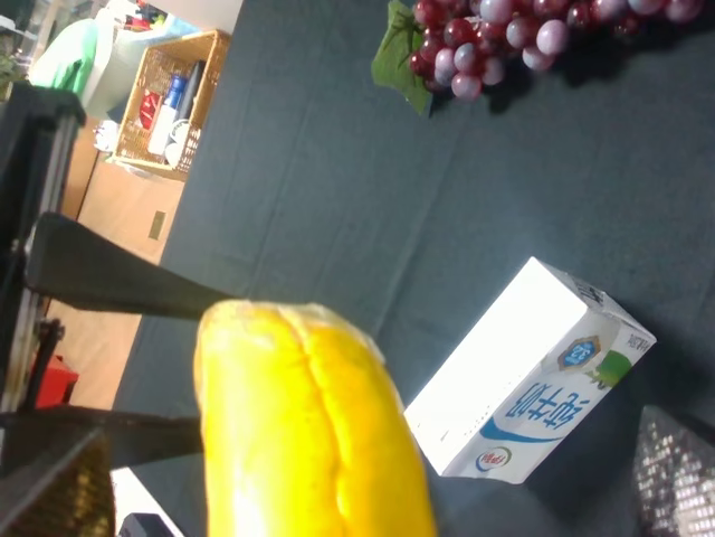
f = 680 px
Tell me how far into the scene the surface at (165, 377) sits, measured from the camera. Give it in meters.
=> 0.699
Okay, how far behind the surface at (518, 297) does the surface at (218, 253) sit (meters)?
=> 0.362
What depth would a depth sensor at the camera report for the surface at (429, 311) (meters)?
=> 0.451
In this picture, how far from the camera is the surface at (410, 269) (meters)?
=> 0.475
Distance of the surface at (572, 110) from the lens (meters)?
=> 0.411
